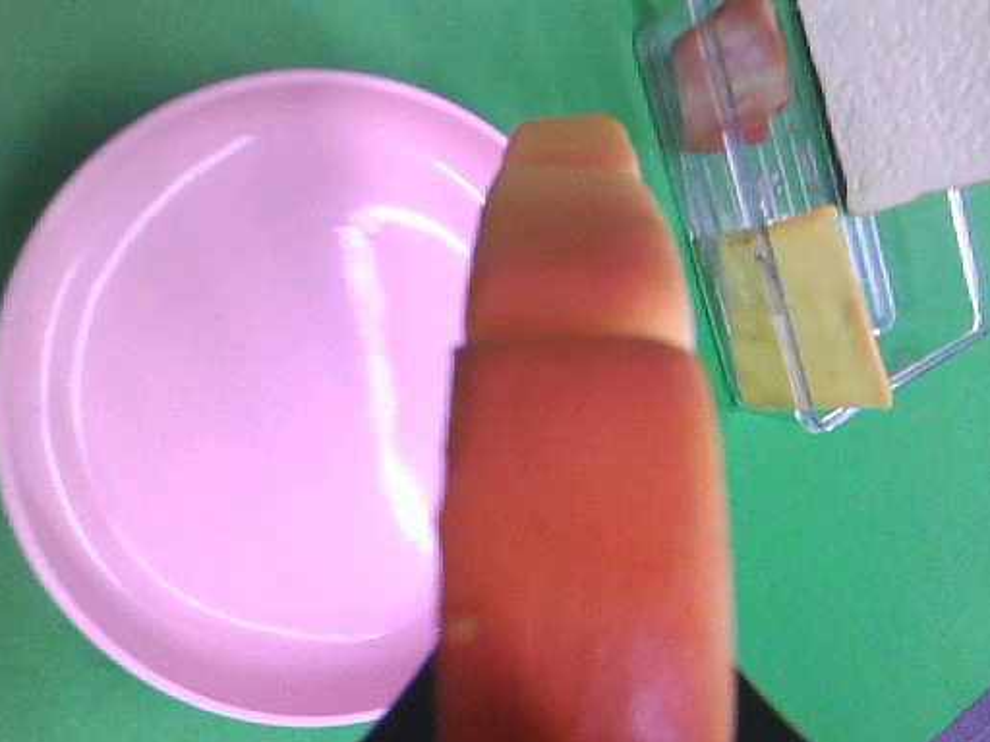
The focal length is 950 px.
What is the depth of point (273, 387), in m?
0.317
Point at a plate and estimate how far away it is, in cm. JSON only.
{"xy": [229, 333], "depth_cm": 30.8}
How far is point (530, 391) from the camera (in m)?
0.065
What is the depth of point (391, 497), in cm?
34.0
